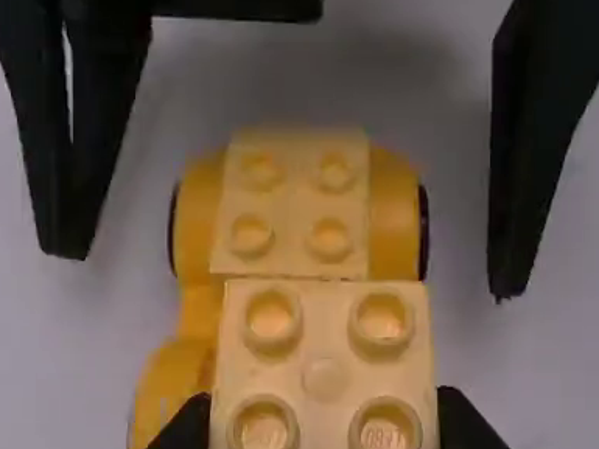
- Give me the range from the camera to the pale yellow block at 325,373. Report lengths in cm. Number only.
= 8.7
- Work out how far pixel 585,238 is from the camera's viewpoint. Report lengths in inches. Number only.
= 6.6
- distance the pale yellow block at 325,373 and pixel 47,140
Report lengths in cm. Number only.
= 8.1
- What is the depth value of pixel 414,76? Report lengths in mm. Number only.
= 203
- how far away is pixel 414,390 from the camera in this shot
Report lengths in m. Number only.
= 0.086
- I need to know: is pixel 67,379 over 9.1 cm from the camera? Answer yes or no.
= Yes
